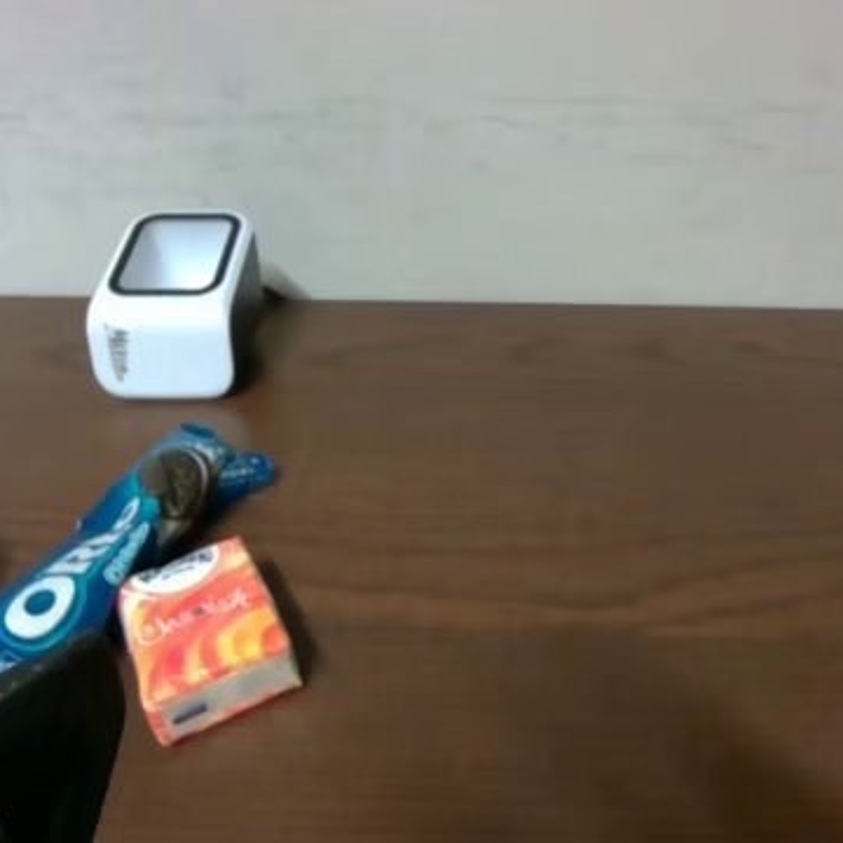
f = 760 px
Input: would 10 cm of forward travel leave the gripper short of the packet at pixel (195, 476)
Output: yep
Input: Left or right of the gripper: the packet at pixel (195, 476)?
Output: Left!
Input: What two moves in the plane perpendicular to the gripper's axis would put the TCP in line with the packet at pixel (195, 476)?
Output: Left: 14.1 cm, then down: 10.2 cm
